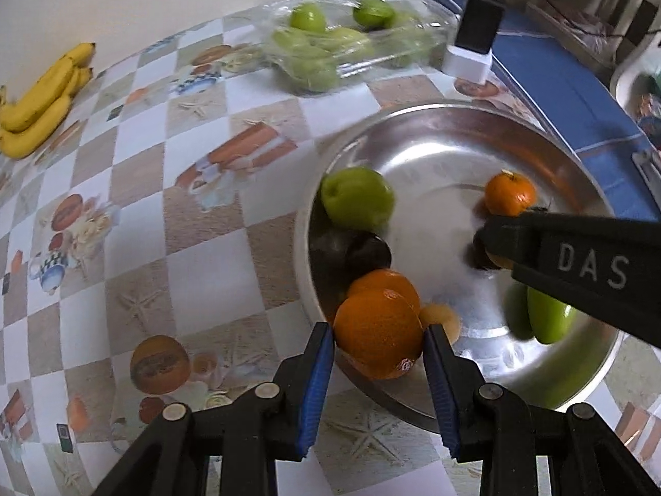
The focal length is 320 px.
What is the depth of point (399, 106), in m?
0.22
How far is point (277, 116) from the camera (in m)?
0.25
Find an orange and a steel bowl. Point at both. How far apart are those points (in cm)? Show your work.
Orange: at (379, 330), depth ≈ 10.9 cm
Steel bowl: at (436, 153), depth ≈ 23.7 cm
Difference across the image ≈ 11.2 cm
Depth difference = 23.7 − 10.9 = 12.8 cm
Distance = √(difference across the image² + depth difference²) = √(11.2² + 12.8²) = 17.0 cm
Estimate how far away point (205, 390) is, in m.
0.16
